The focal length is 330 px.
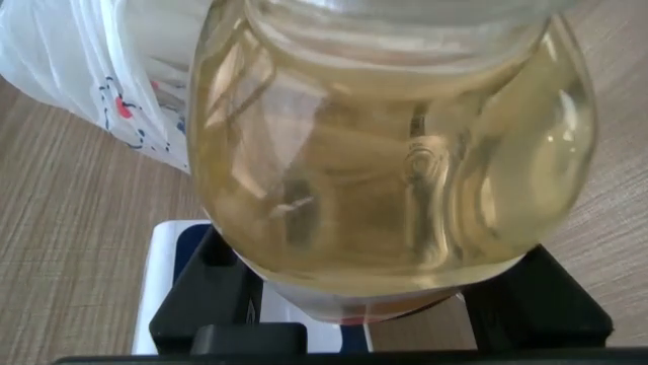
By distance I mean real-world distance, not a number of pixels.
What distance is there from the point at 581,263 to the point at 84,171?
1.252ft

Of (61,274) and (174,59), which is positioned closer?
(61,274)

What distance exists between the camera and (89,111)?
22.6cm

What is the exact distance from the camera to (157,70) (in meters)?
0.289

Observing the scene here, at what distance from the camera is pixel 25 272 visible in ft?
0.615

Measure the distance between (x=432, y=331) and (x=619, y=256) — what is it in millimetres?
149

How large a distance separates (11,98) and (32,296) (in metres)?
0.142

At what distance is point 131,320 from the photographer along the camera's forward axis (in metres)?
0.198

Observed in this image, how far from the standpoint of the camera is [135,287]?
0.684 ft

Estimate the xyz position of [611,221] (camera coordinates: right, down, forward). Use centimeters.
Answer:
(21.7, 3.1, 24.8)

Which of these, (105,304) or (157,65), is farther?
(157,65)

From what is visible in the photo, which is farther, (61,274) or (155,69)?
(155,69)

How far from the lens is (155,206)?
0.243 m

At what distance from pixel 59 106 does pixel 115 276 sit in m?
0.130

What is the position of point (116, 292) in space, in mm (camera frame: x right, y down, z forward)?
(-128, 69, 203)

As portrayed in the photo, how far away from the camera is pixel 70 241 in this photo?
206 millimetres

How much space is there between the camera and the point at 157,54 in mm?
294

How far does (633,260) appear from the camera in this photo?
234mm

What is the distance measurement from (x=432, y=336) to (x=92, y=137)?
0.945 feet

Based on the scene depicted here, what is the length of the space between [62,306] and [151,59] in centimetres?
20.8

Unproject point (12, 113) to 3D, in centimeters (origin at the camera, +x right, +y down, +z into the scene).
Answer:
(-21.4, -4.6, 22.4)
